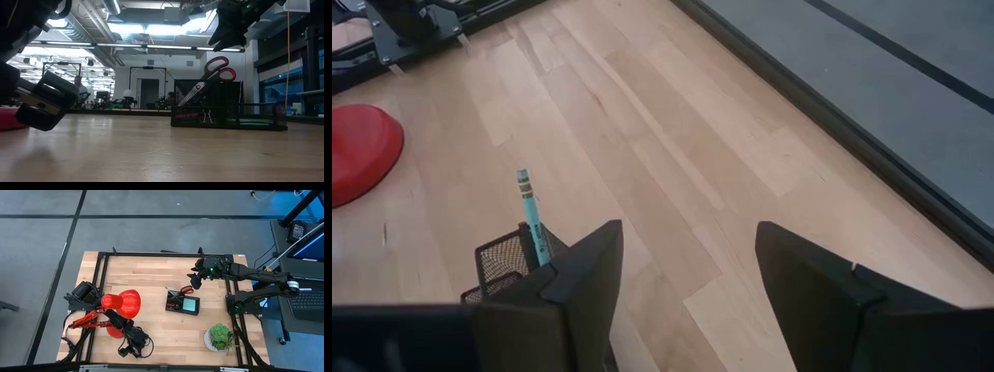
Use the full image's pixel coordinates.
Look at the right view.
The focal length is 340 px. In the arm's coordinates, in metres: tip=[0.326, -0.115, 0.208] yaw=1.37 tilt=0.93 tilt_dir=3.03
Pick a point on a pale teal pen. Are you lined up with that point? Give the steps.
Pale teal pen: pixel (526, 211)
Spot straight below the gripper: (704, 340)
Gap right in the image ≈ -0.121 m
Gap up in the image ≈ 0.071 m
Image right, in the arm's axes = (cos(yaw), sin(yaw)) = (cos(1.37), sin(1.37)) = (0.199, 0.980)
Image up, in the arm's axes = (-sin(yaw), cos(yaw)) = (-0.980, 0.199)
Move = gap right * image right + gap up * image up = -0.121 * (0.199, 0.980) + 0.071 * (-0.980, 0.199) = (-0.094, -0.104) m
Target = tip + move = (0.326, -0.115) + (-0.094, -0.104) = (0.232, -0.219) m
Length of the move = sqrt((-0.094)^2 + (-0.104)^2) = 0.140 m
Lined up (within 0.02 m)? 0.140 >= 0.02, so no
